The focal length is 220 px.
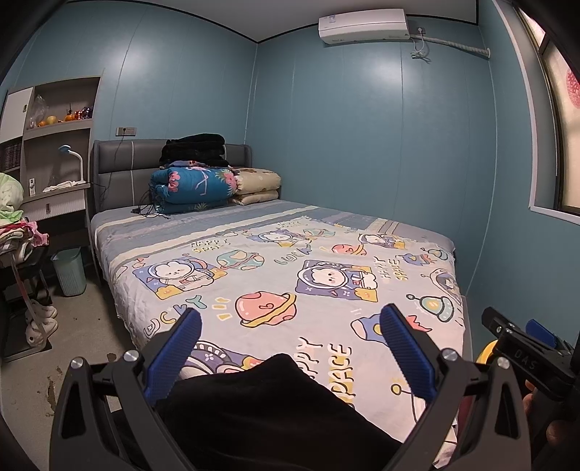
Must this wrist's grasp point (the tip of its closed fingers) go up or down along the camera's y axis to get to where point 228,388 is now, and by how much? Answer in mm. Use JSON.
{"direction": "down", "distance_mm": 172}

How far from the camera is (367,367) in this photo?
0.356m

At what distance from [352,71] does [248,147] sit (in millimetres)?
1519

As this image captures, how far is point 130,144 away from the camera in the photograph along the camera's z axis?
4.602 feet

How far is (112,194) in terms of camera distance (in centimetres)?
136.5

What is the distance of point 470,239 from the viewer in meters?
1.372

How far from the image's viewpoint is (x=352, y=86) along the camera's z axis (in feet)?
5.405

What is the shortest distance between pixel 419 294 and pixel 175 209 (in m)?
1.559

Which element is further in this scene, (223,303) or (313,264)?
(313,264)

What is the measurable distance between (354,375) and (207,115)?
260.8cm

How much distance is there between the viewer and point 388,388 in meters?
0.301

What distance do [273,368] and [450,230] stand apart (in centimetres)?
179.8

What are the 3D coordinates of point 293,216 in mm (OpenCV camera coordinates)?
(23, -212, 1600)

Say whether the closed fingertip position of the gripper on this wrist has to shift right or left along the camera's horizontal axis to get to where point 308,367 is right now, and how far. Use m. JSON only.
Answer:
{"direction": "right", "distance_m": 0.032}

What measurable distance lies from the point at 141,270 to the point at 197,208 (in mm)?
1047

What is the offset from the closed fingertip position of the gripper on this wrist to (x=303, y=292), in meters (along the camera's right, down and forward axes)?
(0.038, 0.096, 0.496)

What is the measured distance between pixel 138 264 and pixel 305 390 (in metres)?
0.704

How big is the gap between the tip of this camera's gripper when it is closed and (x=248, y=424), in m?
0.227

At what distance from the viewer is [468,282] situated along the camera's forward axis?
1428 mm

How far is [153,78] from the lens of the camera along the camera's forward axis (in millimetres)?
1367

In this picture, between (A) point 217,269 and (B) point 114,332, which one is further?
(B) point 114,332

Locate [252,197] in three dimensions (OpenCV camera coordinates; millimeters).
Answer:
(-343, -447, 1999)

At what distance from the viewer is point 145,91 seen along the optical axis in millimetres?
1374

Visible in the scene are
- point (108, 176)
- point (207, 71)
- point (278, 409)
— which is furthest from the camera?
point (207, 71)

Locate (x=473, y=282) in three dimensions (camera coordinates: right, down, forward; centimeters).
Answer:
(149.6, 29.8, 135.0)

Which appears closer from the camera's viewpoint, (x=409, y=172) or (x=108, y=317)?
(x=108, y=317)

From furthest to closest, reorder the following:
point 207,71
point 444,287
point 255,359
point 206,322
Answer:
point 207,71
point 444,287
point 206,322
point 255,359
